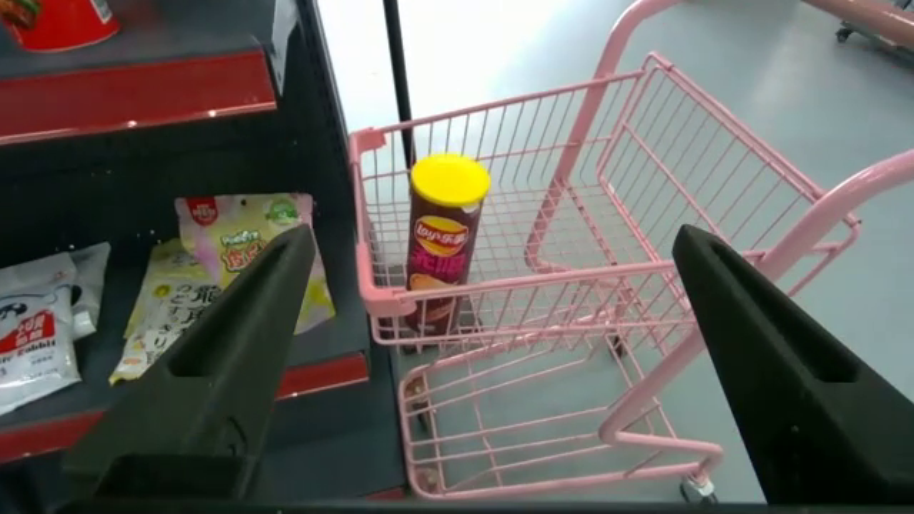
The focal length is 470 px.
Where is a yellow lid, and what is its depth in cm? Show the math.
Pixel: (449, 177)
Opposite edges: (412, 180), (489, 180)
Size in the image = 489 − 412 = 77 px
Real size ≈ 6.7 cm
Depth = focal length × real size ÷ size in the image = 470 × 6.7 ÷ 77 = 40.9 cm
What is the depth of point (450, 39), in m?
2.458
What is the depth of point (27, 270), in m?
0.683
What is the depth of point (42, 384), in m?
0.607
